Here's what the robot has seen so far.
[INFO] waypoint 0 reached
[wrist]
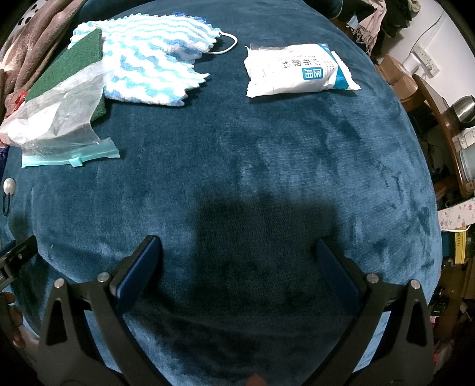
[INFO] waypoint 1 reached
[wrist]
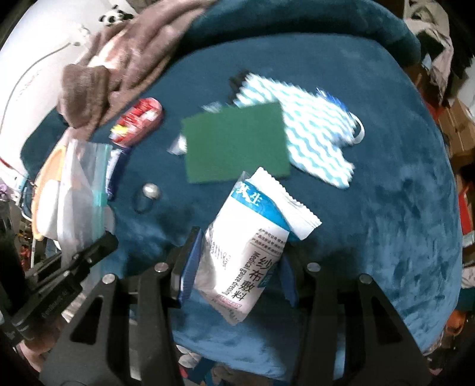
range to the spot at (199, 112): 34 cm.
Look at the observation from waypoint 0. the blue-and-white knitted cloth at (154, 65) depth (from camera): 10 cm.
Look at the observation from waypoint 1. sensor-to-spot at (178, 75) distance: 45 cm.
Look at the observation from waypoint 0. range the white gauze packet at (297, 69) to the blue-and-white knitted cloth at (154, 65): 10 cm.
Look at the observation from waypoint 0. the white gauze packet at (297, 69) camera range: 10 cm.
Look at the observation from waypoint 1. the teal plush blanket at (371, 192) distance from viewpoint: 19 cm.
